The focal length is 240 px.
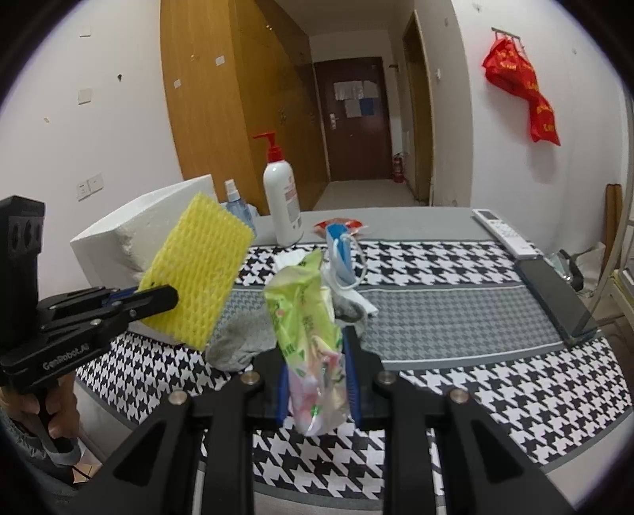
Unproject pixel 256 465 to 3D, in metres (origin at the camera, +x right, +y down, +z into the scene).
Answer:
(-0.047, 0.150, 0.136)

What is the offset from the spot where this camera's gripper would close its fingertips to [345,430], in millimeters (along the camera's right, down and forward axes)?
(21, 88, 28)

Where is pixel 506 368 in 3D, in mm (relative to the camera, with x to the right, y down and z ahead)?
(179, 93, 164)

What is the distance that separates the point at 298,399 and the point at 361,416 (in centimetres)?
3.4

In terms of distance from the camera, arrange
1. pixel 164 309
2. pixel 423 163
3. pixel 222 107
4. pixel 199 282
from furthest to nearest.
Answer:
pixel 423 163
pixel 222 107
pixel 199 282
pixel 164 309

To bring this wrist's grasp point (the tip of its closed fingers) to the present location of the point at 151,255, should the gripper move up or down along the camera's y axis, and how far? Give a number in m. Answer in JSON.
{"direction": "up", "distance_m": 0.051}

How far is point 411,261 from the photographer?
0.335 metres

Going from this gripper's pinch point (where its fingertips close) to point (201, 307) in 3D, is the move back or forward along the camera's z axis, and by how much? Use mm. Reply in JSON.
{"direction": "forward", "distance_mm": 42}

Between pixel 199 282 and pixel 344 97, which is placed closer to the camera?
pixel 199 282

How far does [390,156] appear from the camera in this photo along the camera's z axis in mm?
3375

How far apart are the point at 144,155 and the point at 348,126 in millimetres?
3028

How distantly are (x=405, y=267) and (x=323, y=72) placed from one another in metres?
3.865

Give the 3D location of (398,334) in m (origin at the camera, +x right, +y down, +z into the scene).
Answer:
(0.081, 0.066, 0.230)

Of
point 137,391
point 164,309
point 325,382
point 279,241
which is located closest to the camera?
point 325,382

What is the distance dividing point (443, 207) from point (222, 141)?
1366 mm

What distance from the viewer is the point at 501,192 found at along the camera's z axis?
1023 millimetres

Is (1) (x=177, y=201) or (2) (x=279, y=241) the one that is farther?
(2) (x=279, y=241)

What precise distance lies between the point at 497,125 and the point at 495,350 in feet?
4.258

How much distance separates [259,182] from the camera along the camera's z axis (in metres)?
1.454

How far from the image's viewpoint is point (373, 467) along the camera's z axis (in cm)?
12.7

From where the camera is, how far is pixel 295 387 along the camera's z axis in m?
0.090

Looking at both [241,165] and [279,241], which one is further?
[241,165]

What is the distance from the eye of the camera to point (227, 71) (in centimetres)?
101.3

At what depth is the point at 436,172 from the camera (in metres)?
1.726

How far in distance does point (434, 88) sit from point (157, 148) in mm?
1999

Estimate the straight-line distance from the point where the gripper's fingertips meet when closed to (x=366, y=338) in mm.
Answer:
120

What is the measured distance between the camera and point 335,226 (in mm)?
259
